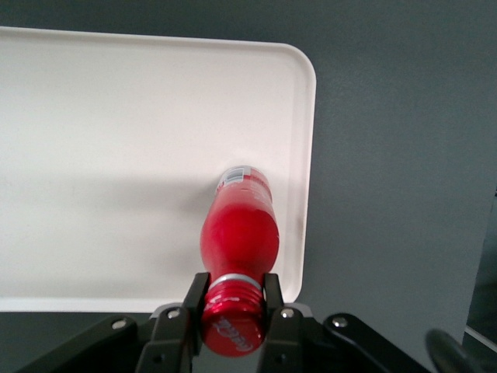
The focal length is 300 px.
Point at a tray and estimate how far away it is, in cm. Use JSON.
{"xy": [125, 127], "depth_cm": 27.7}
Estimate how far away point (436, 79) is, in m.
0.29
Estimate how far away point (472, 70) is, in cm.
29.3
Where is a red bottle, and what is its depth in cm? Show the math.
Location: (238, 236)
Edges: (203, 261), (274, 261)
Size in the image = 274 - 203 = 71 px
Actual size: about 4.0 cm
Distance from the camera = focal length * actual size / size in the image = 300 * 4.0 / 71 = 16.9 cm
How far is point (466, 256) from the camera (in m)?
0.33
